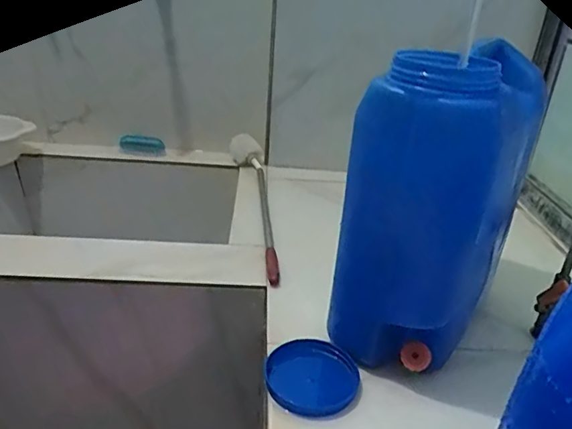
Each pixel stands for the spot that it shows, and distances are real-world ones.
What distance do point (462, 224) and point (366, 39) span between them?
79.9 cm

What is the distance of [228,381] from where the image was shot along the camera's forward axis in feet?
3.038

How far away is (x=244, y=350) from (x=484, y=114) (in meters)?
0.585

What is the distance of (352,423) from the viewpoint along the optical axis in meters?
0.591

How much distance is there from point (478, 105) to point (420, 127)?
0.059 metres

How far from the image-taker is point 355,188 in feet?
1.992

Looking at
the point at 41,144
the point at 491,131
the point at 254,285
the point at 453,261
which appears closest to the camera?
the point at 491,131

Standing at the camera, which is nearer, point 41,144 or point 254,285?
point 254,285

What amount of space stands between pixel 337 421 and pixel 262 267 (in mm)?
322

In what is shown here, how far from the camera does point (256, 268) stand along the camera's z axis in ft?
2.804

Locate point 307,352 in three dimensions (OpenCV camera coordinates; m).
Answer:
(0.029, 0.191, 0.690)

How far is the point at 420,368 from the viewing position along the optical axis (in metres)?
0.644

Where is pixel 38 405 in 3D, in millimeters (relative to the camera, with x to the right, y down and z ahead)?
(-455, 350, 917)

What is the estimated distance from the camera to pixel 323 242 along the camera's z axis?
0.991 m

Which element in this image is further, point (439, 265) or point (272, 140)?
point (272, 140)

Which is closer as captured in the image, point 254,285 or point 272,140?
point 254,285

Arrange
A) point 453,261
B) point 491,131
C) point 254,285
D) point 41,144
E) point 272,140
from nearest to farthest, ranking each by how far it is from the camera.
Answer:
point 491,131 → point 453,261 → point 254,285 → point 41,144 → point 272,140

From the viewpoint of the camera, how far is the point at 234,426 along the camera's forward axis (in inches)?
38.61

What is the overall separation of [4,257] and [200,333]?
1.244 ft

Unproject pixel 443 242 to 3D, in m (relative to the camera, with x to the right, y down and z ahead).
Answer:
(0.186, 0.033, 0.590)

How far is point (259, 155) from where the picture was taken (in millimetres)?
1251

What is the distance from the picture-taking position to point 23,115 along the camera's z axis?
103.8 centimetres

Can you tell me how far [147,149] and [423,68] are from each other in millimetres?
870
